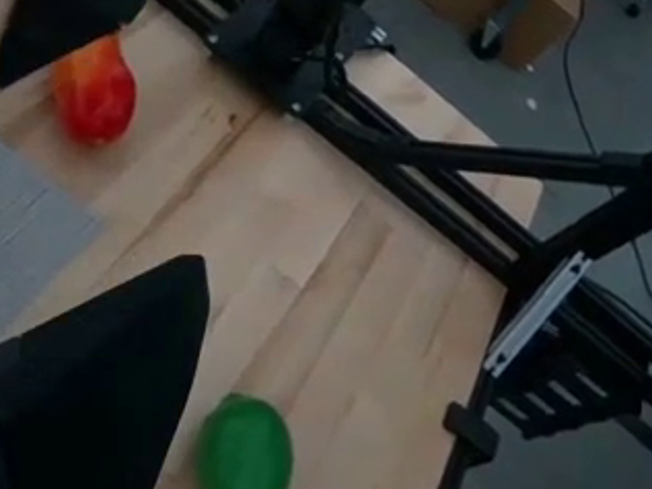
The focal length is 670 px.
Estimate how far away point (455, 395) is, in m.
0.65
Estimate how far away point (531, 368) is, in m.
0.81
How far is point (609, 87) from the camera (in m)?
3.01
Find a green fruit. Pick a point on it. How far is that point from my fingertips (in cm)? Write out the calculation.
Where the fingertips would meet: pixel (446, 291), depth ~ 11.0 cm
Green fruit: pixel (245, 448), depth ~ 45.7 cm
Ahead = object depth - fingertip depth = 45.7 - 11.0 = 34.7 cm
Right of the fingertips ~ -10.6 cm
Down from the fingertips ~ 17.0 cm
Straight-line distance = sqrt(ahead**2 + right**2 + down**2) = sqrt(34.7**2 + (-10.6)**2 + 17.0**2) = 40.1 cm
